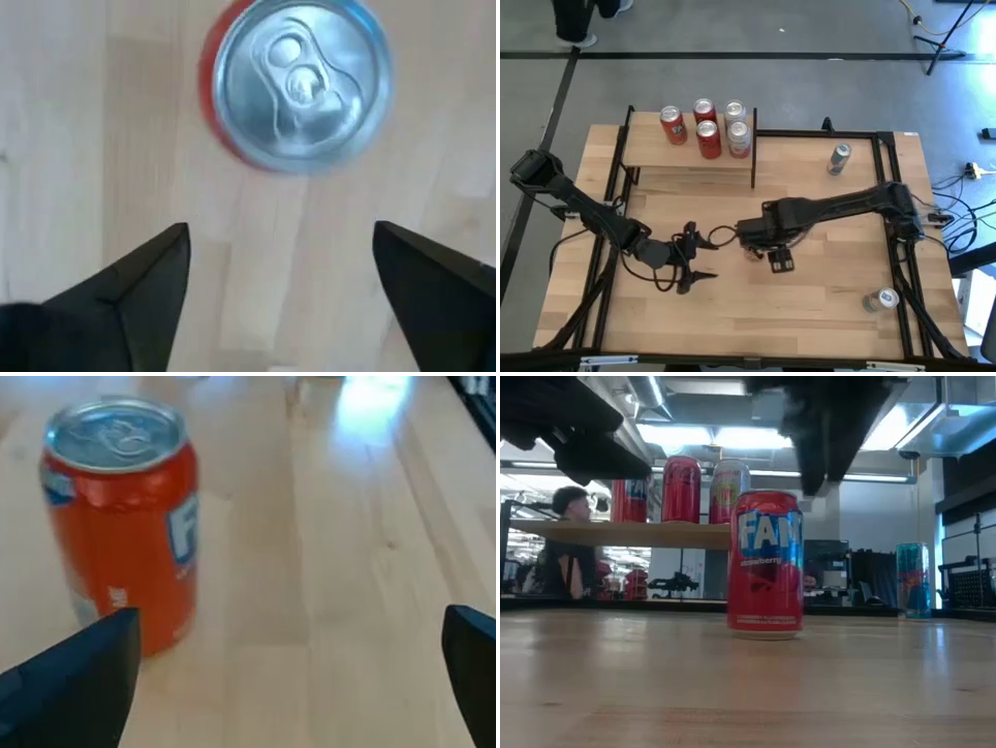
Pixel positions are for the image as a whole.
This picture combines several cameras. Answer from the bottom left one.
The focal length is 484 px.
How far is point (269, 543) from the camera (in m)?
0.327
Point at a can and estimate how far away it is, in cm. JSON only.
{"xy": [121, 524], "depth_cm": 18.6}
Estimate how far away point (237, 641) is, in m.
0.269
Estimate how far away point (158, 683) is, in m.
0.248
